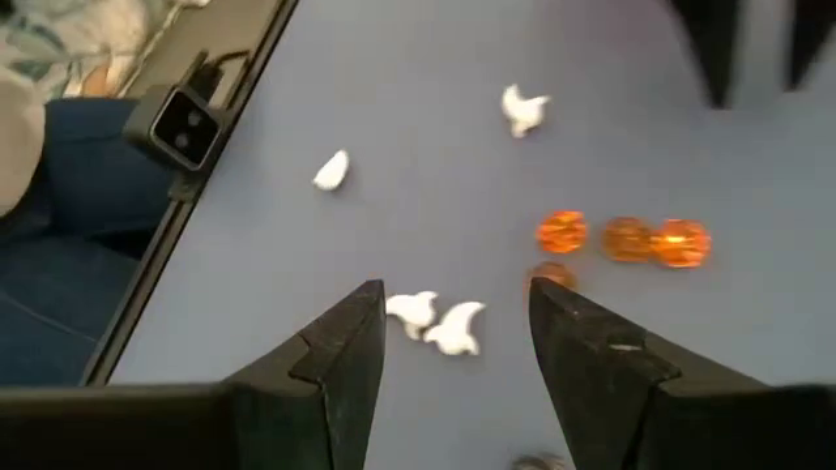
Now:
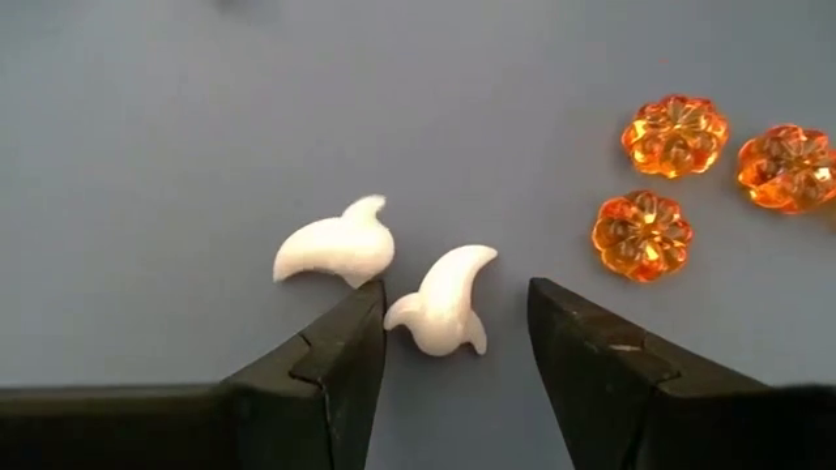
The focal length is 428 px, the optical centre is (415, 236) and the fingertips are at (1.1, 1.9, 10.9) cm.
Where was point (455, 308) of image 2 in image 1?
[462, 334]
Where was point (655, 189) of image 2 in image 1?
[556, 260]
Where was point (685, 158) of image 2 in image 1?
[572, 240]
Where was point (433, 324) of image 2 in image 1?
[449, 338]
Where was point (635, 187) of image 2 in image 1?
[550, 258]
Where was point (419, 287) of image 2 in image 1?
[443, 322]
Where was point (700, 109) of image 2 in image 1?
[574, 215]
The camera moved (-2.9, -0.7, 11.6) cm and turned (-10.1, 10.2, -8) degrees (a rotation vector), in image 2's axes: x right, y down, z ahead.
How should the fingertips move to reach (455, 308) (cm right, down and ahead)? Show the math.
Same point in image 1: (462, 334)
Lens distortion: small
With the camera's turn undone = (462, 334) rotated by (10.1, -10.2, 8) degrees = (377, 257)
Shift in x = 377 - 455 = -78 px
Pixels from centre = 377 - 415 = -38 px
Depth = (focal length × move right - pixels from centre × move ahead) / shift = (428 × (-2.9) - (-38) × 11.6) / (-78) = (-1241.2 - (-440.8)) / (-78) = -800.4 / (-78) = 10.3 cm
Right of the camera = (x - centre x) × depth / focal length = (455 - 415) × 10.3 / 428 = 1.0 cm
Down from the camera = (y - centre y) × depth / focal length = (308 - 236) × 10.3 / 428 = 1.7 cm
From the fingertips = (right, down, depth) - fingertips = (1.0, 1.7, 10.3) - (1.1, 1.9, 10.9) = (-0.1, -0.2, -0.6) cm
Between the fingers? yes
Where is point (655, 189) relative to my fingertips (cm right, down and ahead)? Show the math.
Same point in image 1: (556, 260)
Lens distortion: small
With the camera's turn undone = (556, 260) rotated by (10.1, -10.2, 8) degrees = (476, 198)
Shift in x = 476 - 655 = -179 px
Pixels from centre = 476 - 415 = 61 px
Depth = (focal length × move right - pixels from centre × move ahead) / shift = (428 × (-2.9) - 61 × 11.6) / (-179) = (-1241.2 - 707.6) / (-179) = -1948.8 / (-179) = 10.9 cm
Right of the camera = (x - centre x) × depth / focal length = (655 - 415) × 10.9 / 428 = 6.1 cm
Down from the camera = (y - centre y) × depth / focal length = (189 - 236) × 10.9 / 428 = -1.2 cm
From the fingertips = (right, down, depth) - fingertips = (6.1, -1.2, 10.9) - (1.1, 1.9, 10.9) = (5.0, -3.1, 0.0) cm
Between the fingers? no
